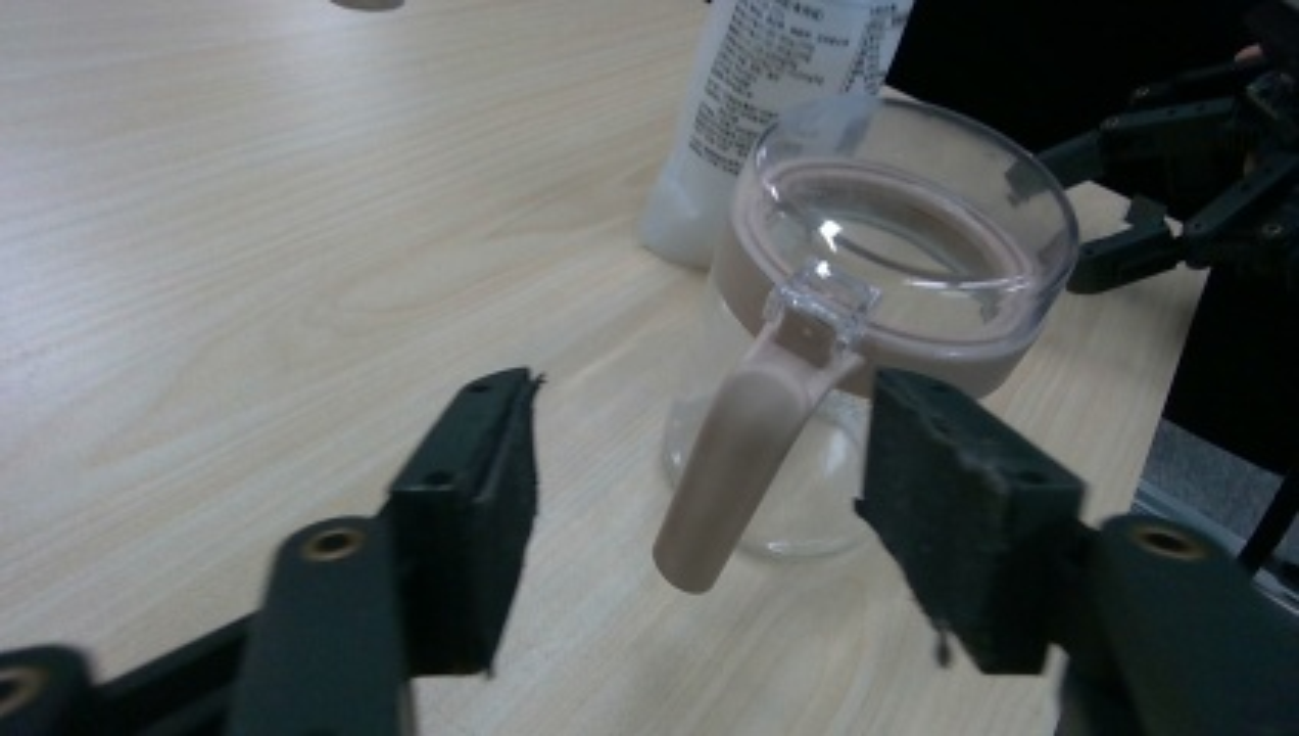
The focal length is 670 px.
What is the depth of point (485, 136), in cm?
34.8
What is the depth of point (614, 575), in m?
0.192
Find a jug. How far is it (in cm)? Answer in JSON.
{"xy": [850, 283], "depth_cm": 14.2}
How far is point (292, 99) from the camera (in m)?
0.341
